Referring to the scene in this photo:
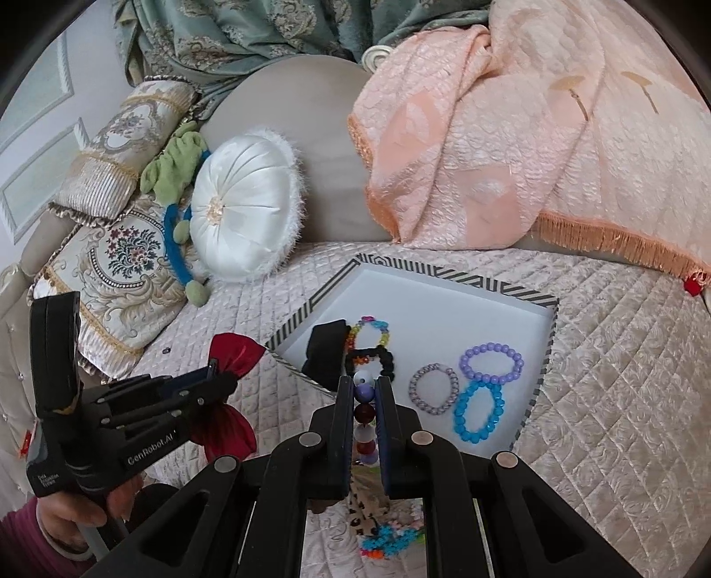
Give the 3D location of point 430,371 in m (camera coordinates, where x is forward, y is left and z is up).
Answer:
(0.301, -0.083, -0.063)

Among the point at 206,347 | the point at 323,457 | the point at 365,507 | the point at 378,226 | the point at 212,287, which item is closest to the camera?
the point at 323,457

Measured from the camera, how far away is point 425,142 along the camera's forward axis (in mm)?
370

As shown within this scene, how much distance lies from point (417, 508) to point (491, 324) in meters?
0.232

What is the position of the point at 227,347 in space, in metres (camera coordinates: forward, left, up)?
(0.207, 0.108, -0.027)

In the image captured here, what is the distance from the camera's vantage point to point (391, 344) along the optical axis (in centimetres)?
34.7

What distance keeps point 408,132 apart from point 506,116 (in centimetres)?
16.7

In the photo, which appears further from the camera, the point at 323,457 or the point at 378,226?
the point at 378,226

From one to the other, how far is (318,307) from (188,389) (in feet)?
0.922

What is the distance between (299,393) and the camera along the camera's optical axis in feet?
1.111

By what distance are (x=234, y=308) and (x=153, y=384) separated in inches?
15.72

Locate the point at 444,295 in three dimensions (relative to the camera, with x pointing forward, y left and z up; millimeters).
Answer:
(379, -124, 29)

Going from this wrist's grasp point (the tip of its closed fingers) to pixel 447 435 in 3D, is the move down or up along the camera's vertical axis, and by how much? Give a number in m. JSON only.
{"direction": "down", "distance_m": 0.080}

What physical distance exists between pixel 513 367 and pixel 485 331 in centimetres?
6.3

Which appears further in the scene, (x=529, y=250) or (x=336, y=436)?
(x=529, y=250)

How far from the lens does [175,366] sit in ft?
1.551

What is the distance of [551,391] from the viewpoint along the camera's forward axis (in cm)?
23.1

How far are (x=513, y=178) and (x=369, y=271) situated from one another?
0.290 meters

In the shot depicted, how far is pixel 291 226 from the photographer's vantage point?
1.735 feet

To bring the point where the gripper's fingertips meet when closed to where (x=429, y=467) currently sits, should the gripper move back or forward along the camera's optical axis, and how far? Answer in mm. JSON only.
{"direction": "back", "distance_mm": 68}

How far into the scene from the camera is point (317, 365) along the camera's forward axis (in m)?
0.309

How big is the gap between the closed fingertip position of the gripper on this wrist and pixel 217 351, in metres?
0.140

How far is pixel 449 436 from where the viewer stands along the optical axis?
23.8 cm

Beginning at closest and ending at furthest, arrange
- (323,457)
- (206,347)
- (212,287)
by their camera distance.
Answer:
1. (323,457)
2. (206,347)
3. (212,287)

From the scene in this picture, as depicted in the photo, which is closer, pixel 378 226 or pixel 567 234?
pixel 567 234

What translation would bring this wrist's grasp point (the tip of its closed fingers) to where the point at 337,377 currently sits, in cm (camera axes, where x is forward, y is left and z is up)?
(18.7, 2.4, -3.6)

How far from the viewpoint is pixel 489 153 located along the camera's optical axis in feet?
1.095
